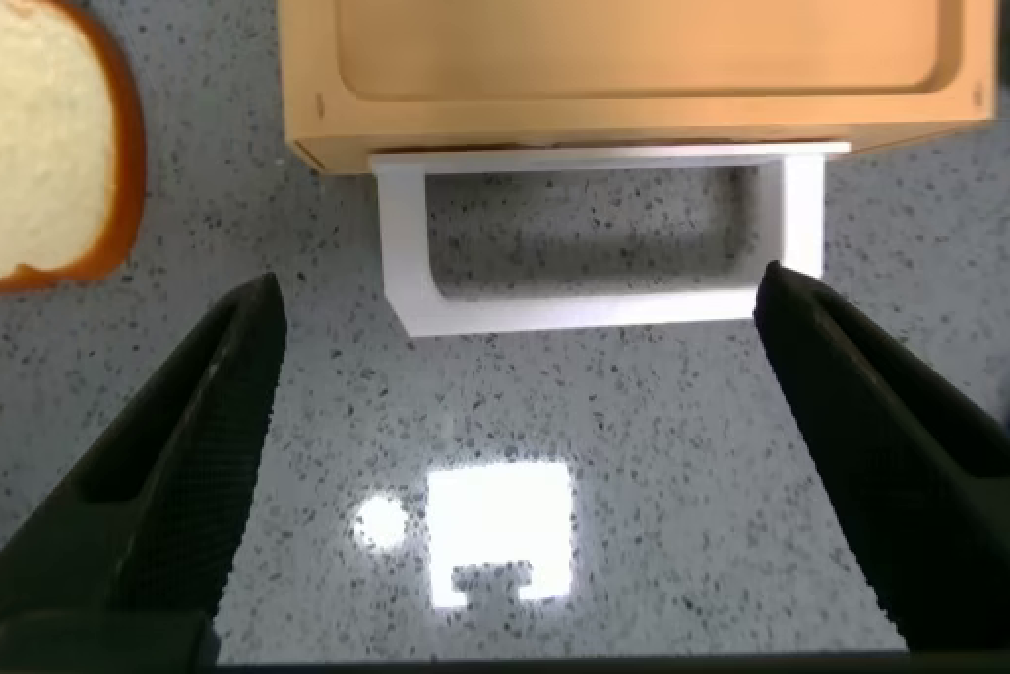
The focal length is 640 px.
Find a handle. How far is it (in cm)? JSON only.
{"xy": [436, 316], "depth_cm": 20.1}
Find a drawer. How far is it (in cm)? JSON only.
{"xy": [449, 56], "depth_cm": 16.6}
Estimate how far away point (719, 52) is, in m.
0.172
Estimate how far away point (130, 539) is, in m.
0.065
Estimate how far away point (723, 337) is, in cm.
25.5
